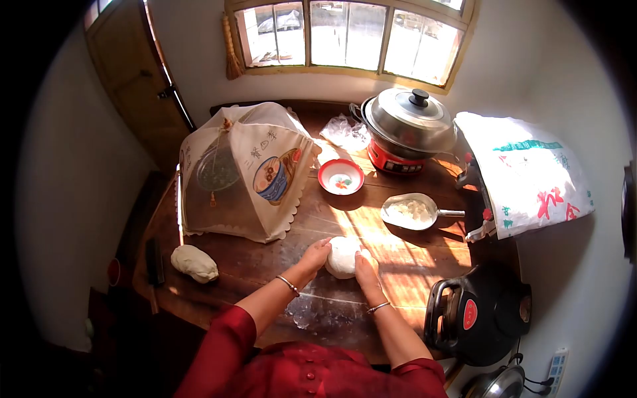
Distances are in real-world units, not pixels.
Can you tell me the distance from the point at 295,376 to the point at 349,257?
0.351 m

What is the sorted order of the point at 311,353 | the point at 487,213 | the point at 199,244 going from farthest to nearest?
the point at 199,244 > the point at 487,213 > the point at 311,353

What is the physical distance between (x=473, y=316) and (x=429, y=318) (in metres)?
0.128

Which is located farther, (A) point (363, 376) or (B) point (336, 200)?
(B) point (336, 200)

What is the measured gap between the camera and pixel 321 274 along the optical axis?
564 mm

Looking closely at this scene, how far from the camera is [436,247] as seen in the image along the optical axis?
60.3 centimetres

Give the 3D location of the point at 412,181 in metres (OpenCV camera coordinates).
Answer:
(0.326, -0.117, 0.721)

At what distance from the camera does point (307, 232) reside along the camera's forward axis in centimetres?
62.5

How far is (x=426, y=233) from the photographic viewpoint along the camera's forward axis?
2.051ft

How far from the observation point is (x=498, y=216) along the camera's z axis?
0.357 metres

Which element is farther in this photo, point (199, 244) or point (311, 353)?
point (199, 244)

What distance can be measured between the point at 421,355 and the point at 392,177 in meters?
0.593

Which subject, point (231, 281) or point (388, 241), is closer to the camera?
point (231, 281)

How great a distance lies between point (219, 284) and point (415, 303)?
0.593 m

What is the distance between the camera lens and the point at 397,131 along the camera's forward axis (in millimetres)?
610

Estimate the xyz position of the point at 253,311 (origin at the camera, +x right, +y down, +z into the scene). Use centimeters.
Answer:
(-12.7, 17.2, 30.8)

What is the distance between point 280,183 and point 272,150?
0.106 m

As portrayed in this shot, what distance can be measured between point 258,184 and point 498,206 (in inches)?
25.27

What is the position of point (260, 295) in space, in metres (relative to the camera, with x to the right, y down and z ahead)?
(-0.122, 0.153, 0.340)

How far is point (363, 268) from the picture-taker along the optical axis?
0.480 metres

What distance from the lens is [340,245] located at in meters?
0.549

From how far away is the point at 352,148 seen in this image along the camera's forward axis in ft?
2.543

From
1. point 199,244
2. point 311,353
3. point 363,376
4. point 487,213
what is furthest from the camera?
point 199,244
